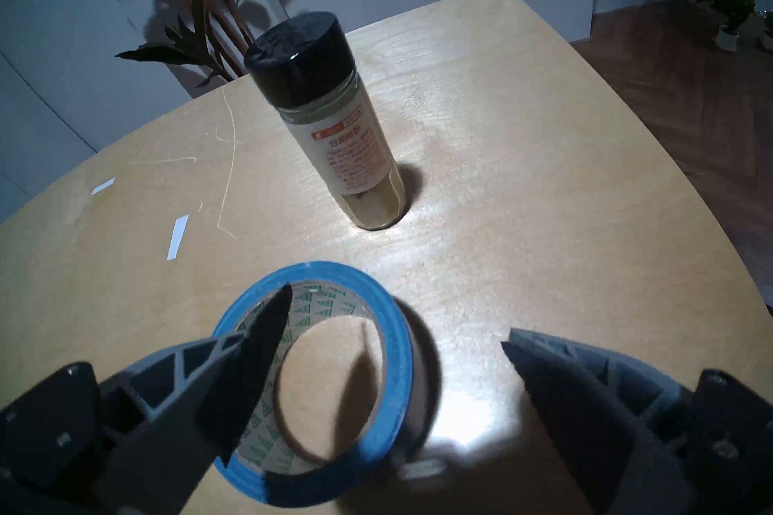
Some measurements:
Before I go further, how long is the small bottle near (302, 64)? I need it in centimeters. Somewhere around 11.9cm.
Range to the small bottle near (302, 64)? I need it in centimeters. It's 11.8cm away.
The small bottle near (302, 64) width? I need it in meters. I'd put it at 0.038m.
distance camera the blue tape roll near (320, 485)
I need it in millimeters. Looks like 106mm.
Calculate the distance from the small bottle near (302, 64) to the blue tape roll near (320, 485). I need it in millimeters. The distance is about 149mm.
